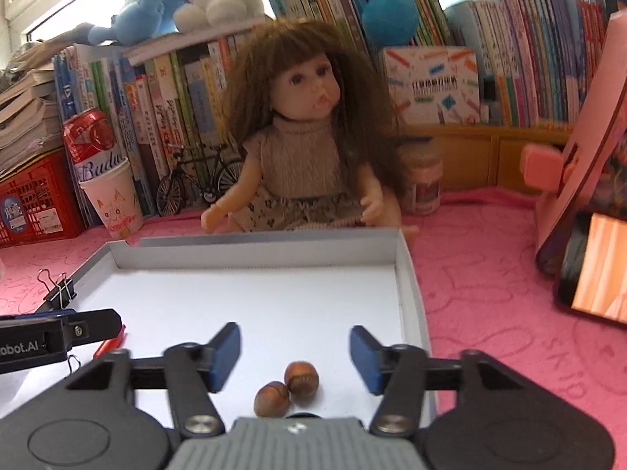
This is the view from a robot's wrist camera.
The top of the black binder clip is 1.5 inches above the tabletop.
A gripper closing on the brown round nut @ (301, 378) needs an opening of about 0.7 inches.
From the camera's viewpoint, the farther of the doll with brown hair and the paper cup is the paper cup.
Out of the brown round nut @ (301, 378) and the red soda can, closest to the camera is the brown round nut.
